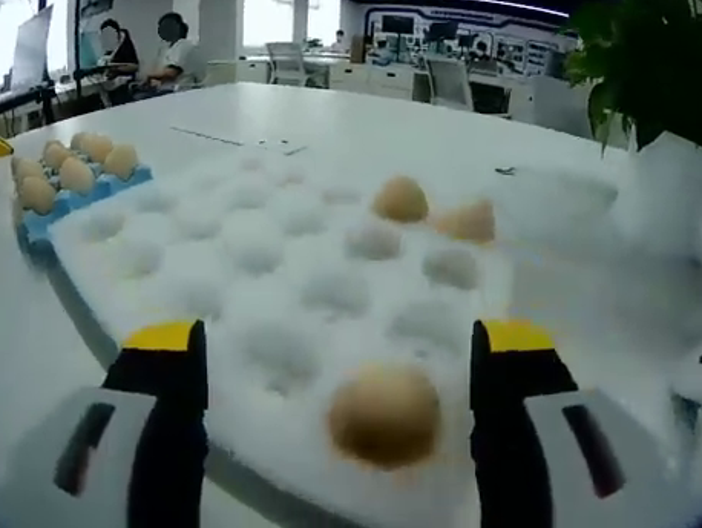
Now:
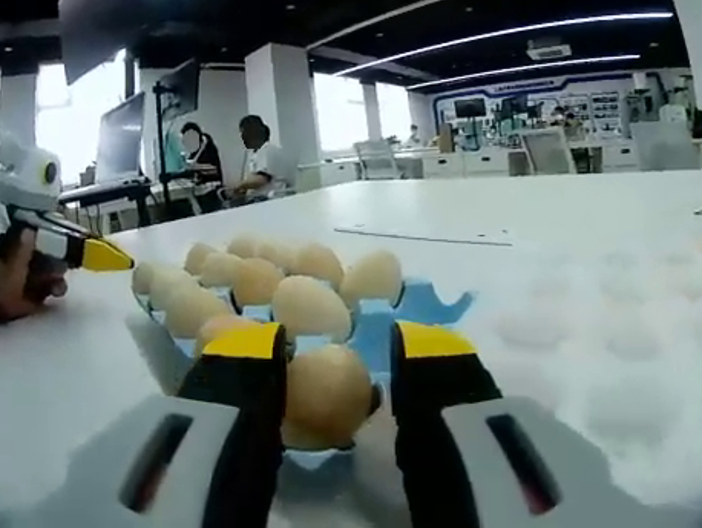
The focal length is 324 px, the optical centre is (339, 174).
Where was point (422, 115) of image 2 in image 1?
[351, 23]
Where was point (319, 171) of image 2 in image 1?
[232, 67]
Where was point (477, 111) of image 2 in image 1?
[405, 28]
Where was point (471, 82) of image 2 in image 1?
[407, 0]
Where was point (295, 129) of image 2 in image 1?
[215, 25]
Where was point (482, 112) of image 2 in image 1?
[409, 31]
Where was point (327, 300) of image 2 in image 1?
[79, 170]
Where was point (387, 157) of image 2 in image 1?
[297, 60]
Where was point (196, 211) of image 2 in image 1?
[106, 103]
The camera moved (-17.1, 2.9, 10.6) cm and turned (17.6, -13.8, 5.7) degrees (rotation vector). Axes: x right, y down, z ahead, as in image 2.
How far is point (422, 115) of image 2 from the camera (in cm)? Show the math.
In image 1: (351, 23)
Lens distortion: too large to triangulate
Depth ≈ 551.7 cm
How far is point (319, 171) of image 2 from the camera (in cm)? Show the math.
In image 1: (232, 67)
Lens distortion: too large to triangulate
Depth ≈ 370.6 cm
